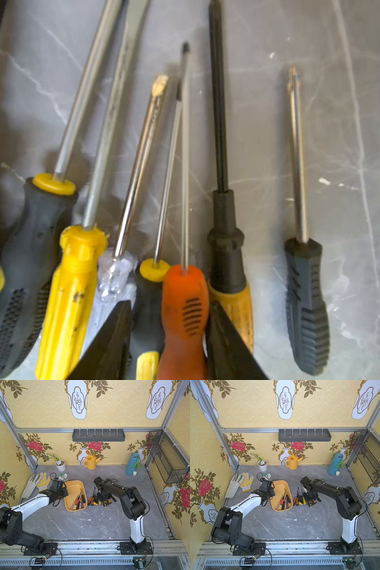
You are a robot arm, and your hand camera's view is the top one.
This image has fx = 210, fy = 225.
1. Range to the orange-handled screwdriver located at <186, 313>, in centimetres? Leave out the unit.
8.0
